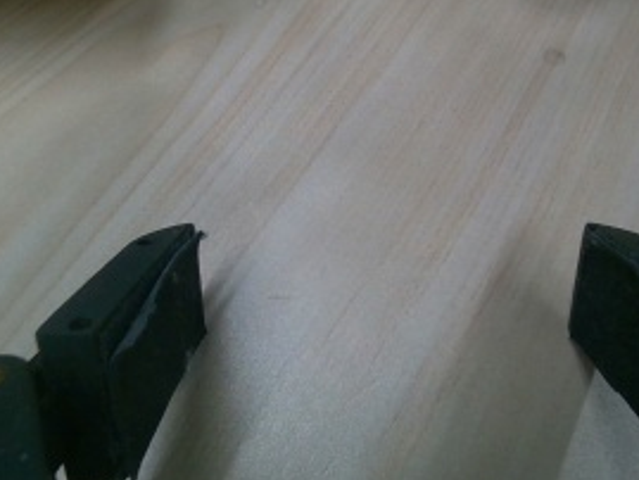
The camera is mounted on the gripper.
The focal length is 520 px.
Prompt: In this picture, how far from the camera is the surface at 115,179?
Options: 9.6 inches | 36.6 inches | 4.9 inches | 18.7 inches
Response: 4.9 inches

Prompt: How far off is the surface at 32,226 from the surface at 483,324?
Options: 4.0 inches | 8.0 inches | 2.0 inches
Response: 4.0 inches

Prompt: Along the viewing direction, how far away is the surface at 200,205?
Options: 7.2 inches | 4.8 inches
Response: 4.8 inches

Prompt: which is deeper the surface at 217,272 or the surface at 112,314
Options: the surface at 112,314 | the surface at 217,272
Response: the surface at 217,272

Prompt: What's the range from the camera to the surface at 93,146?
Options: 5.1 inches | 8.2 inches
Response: 5.1 inches

